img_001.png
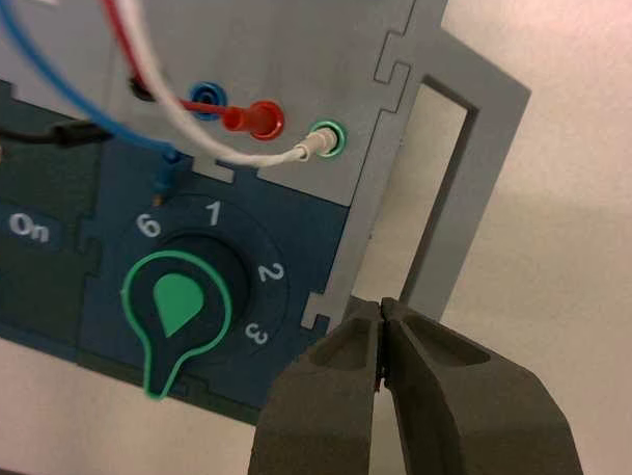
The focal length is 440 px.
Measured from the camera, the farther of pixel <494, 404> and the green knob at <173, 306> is the green knob at <173, 306>.
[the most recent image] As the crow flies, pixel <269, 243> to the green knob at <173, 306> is 4 centimetres.
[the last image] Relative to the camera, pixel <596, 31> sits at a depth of 21 centimetres.
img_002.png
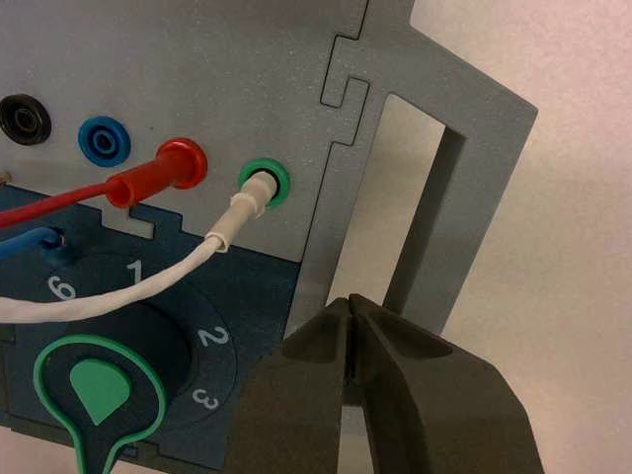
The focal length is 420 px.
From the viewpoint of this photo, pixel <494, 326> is 23 centimetres away.
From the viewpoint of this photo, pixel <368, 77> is 10 centimetres away.
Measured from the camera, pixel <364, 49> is 10 centimetres away.
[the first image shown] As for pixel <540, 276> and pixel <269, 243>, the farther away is pixel <540, 276>.
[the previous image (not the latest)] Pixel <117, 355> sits 20 centimetres from the camera.
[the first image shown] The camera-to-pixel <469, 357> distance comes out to 9 centimetres.
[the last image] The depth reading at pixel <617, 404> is 24 centimetres.
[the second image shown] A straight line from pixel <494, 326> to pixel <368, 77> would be 17 centimetres long.
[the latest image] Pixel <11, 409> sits 16 centimetres from the camera.
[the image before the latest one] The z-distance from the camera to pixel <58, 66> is 17 centimetres.
